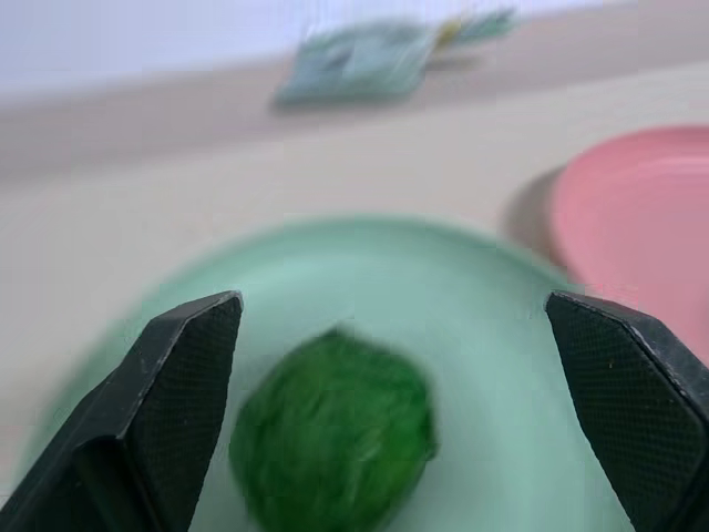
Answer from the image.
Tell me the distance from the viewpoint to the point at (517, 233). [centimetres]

21.8 centimeters.

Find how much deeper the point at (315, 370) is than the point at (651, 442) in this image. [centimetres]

5.5 centimeters.

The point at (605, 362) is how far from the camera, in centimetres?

7.8 centimeters.

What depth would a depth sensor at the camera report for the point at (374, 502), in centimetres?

10.5 centimeters.

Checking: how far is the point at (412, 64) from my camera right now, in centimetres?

37.7 centimeters.

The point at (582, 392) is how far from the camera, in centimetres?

8.7 centimeters.

